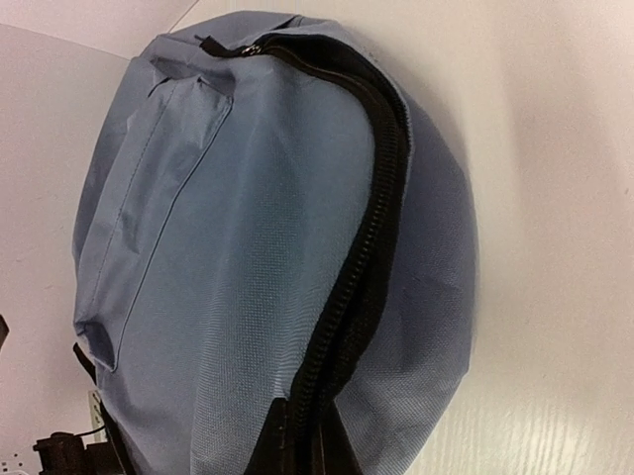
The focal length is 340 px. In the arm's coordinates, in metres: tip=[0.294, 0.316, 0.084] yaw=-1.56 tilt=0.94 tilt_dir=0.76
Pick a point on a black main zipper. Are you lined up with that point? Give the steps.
Black main zipper: pixel (347, 326)
Where the gripper would land if it went straight down: (421, 366)
Error right in the picture ≈ 0.000 m
Error up in the picture ≈ 0.024 m
Picture right, in the arm's axes = (cos(yaw), sin(yaw)) = (cos(-1.56), sin(-1.56)) = (0.011, -1.000)
Picture up, in the arm's axes = (-sin(yaw), cos(yaw)) = (1.000, 0.011)
Move = error right × picture right + error up × picture up = 0.000 × (0.011, -1.000) + 0.024 × (1.000, 0.011) = (0.024, 0.000) m
Target = tip + move = (0.294, 0.316) + (0.024, 0.000) = (0.318, 0.316) m
Distance to move = √(0.024² + 0.000²) = 0.024 m
Lined up (within 0.02 m)? 0.024 ≥ 0.02, so no
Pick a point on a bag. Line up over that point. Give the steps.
Bag: pixel (273, 246)
Where the gripper would land if it went straight down: (421, 366)
Error right in the picture ≈ -0.046 m
Error up in the picture ≈ 0.057 m
Picture right, in the arm's axes = (cos(yaw), sin(yaw)) = (cos(-1.56), sin(-1.56)) = (0.011, -1.000)
Picture up, in the arm's axes = (-sin(yaw), cos(yaw)) = (1.000, 0.011)
Move = error right × picture right + error up × picture up = -0.046 × (0.011, -1.000) + 0.057 × (1.000, 0.011) = (0.056, 0.047) m
Target = tip + move = (0.294, 0.316) + (0.056, 0.047) = (0.350, 0.363) m
Distance to move = √(0.056² + 0.047²) = 0.073 m
Lined up already (within 0.02 m)? 0.073 ≥ 0.02, so no
